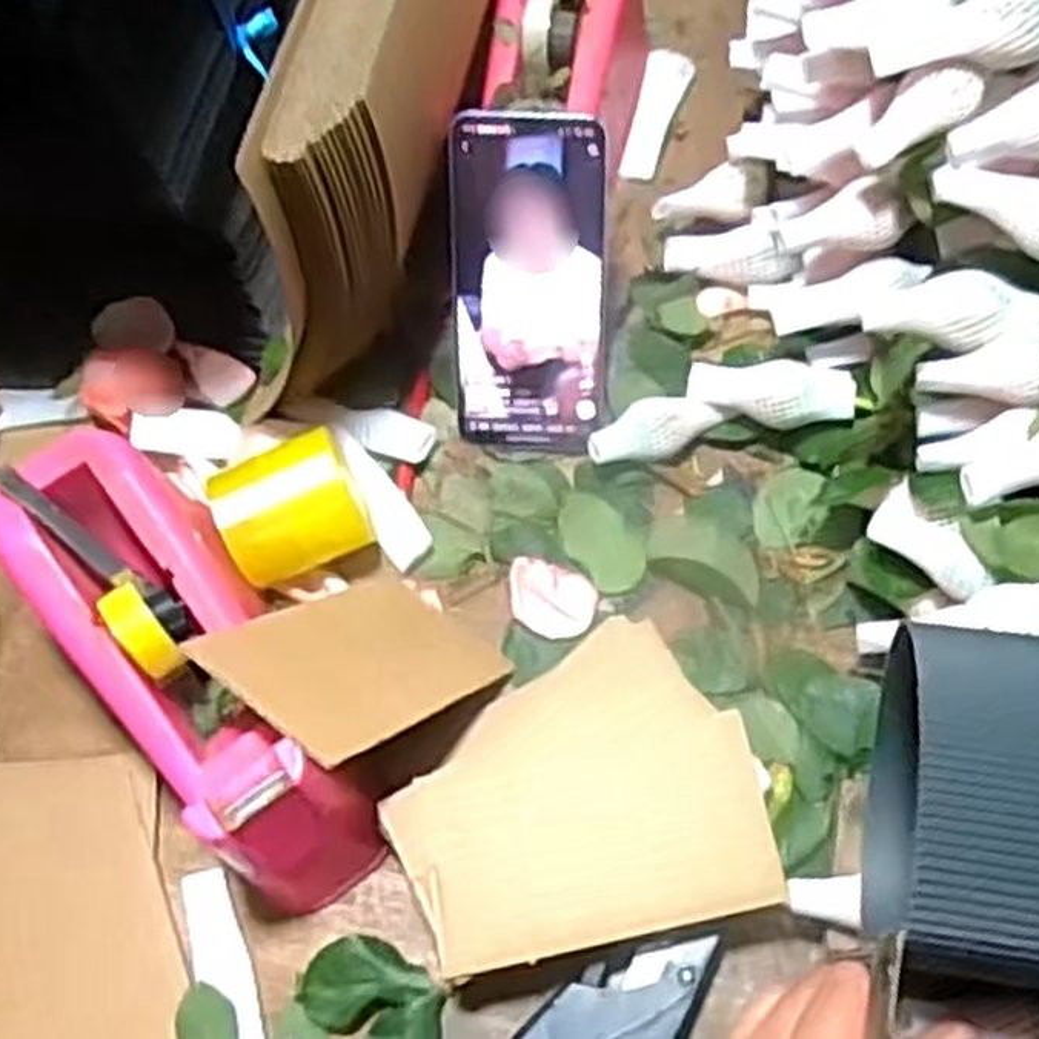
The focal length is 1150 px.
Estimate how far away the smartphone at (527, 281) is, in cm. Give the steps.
Edges: (525, 111), (525, 448)
Actual size across the view ≈ 16.6 cm
Apparent size = 448 − 111 = 337 px
Depth = focal length × actual size / apparent size = 1150 × 16.6 / 337 = 56.6 cm
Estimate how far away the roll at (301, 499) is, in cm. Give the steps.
Edges: (222, 541), (354, 480)
Actual size across the view ≈ 6.9 cm
Apparent size = √((354 − 222)² + (541 − 480)²) = 145 px
Depth = focal length × actual size / apparent size = 1150 × 6.9 / 145 = 54.7 cm
